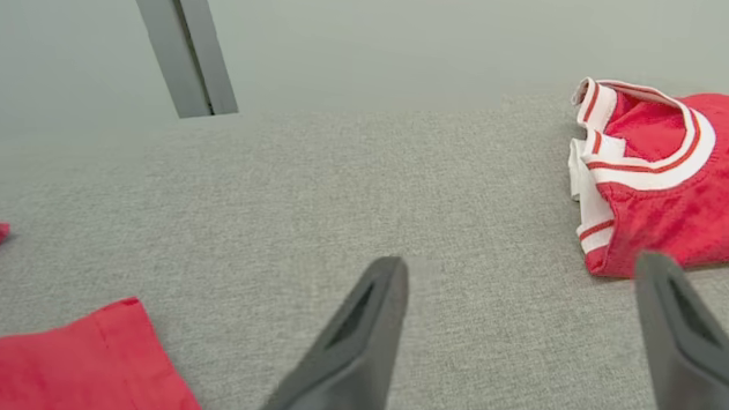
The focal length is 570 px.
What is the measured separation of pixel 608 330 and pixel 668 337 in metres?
0.173

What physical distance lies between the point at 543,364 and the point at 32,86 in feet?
2.589

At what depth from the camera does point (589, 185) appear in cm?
29.0

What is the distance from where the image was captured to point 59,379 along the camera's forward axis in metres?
0.237

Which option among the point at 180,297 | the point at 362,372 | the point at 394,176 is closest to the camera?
the point at 362,372

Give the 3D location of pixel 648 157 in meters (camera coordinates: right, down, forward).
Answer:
(0.153, -0.027, 0.289)

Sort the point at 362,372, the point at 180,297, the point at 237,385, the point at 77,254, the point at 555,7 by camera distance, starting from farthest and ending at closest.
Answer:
the point at 555,7
the point at 77,254
the point at 180,297
the point at 237,385
the point at 362,372

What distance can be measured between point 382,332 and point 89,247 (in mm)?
282

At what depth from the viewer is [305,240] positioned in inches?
12.39

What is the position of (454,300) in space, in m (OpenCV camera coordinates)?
(0.041, 0.045, 0.264)

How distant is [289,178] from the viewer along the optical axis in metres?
0.375

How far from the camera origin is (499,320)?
0.816ft

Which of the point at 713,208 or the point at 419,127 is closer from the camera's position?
the point at 713,208

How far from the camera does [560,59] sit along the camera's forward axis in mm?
794

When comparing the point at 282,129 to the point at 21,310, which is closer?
the point at 21,310

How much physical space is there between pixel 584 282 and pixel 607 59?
640 millimetres

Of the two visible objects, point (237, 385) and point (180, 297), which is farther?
point (180, 297)

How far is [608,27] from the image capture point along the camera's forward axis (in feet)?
2.523

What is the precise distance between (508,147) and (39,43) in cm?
64.8

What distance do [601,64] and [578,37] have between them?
5.6cm

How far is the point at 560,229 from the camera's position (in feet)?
0.974

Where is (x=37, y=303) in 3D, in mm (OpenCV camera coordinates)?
(-150, 46, 301)

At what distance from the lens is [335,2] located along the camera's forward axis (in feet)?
2.485
